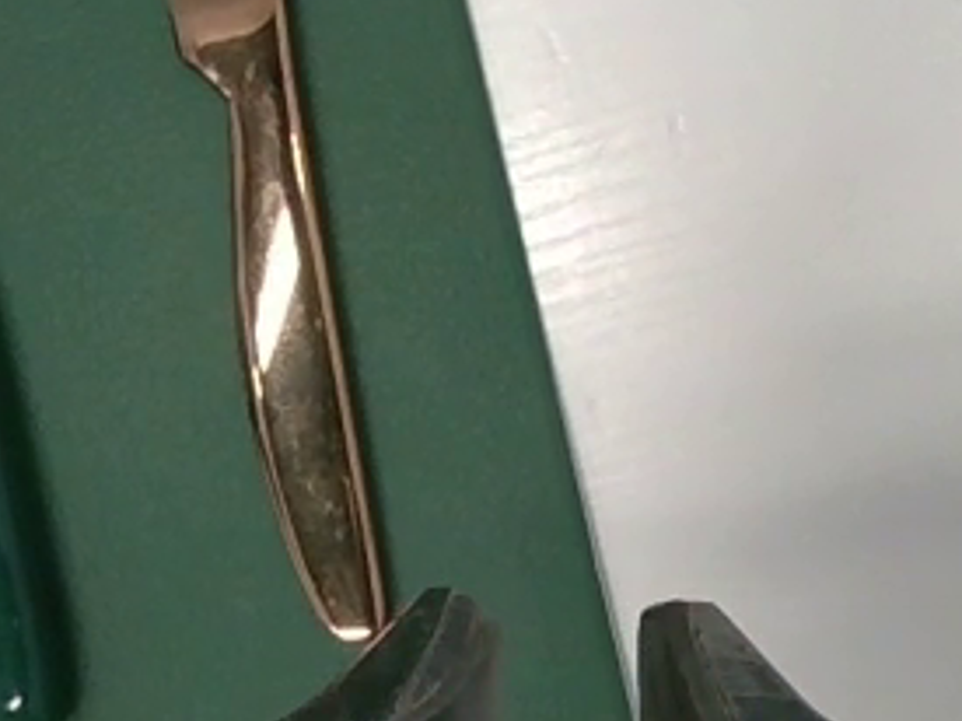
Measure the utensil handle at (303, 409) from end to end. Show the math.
Actual size ≈ 10.1 cm
Edges: (236, 43), (345, 638)
Size in pixels = sqrt((345 - 236)^2 + (638 - 43)^2) = 605 px
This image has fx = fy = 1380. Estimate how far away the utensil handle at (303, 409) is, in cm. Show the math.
Depth = focal length * actual size / size in pixels = 1380 * 10.1 / 605 = 23.0 cm
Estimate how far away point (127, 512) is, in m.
0.24
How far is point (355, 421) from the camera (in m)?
0.23
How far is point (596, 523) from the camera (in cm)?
23.6
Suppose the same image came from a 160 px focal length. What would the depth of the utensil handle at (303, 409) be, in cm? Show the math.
Depth = focal length * actual size / size in pixels = 160 * 10.1 / 605 = 2.7 cm
